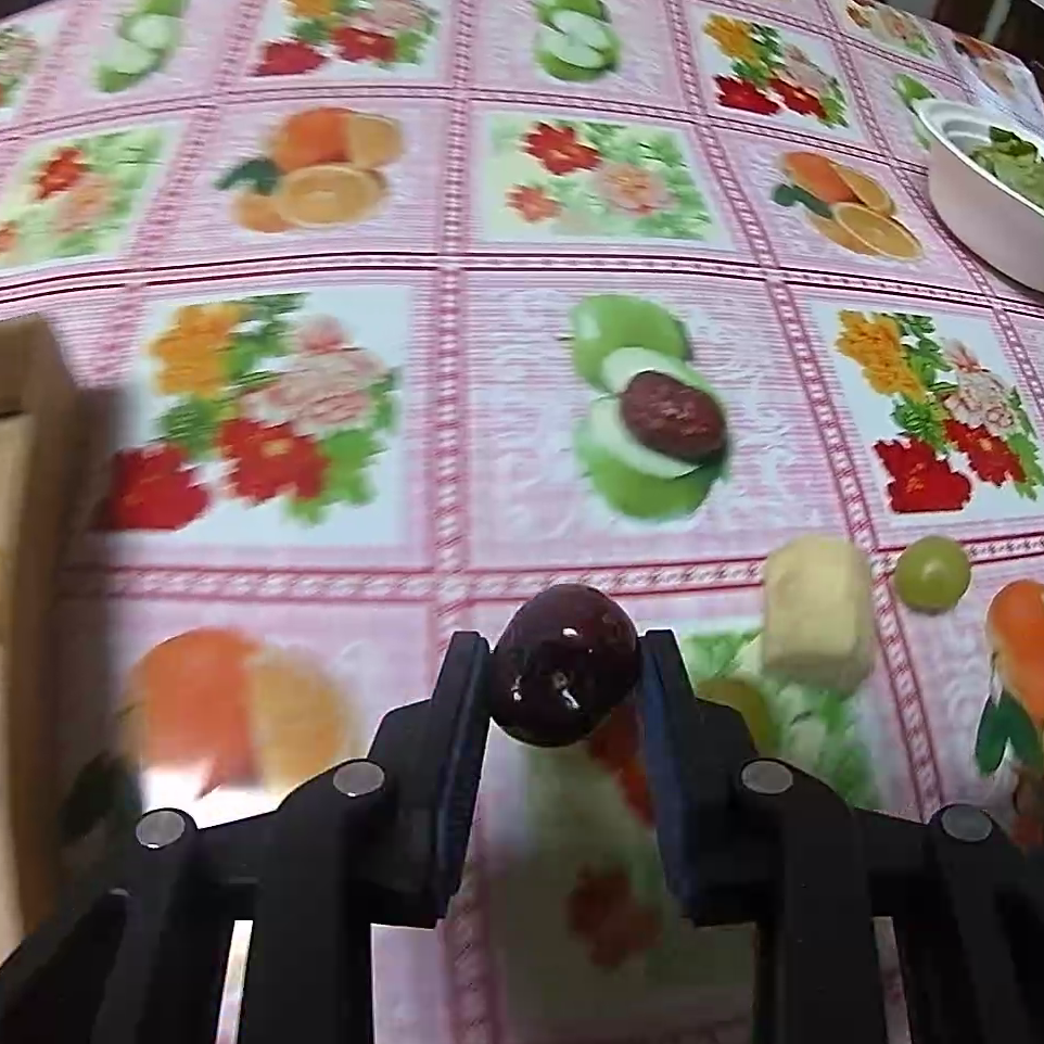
distance from the pale yellow fruit chunk at (817, 612) to the wrinkled red date at (673, 417) is roughly 69 mm
Judging by eye, the wrinkled red date at (673, 417) is 186 mm from the camera.
The pale yellow fruit chunk at (817, 612) has a depth from the camera of 146 mm.
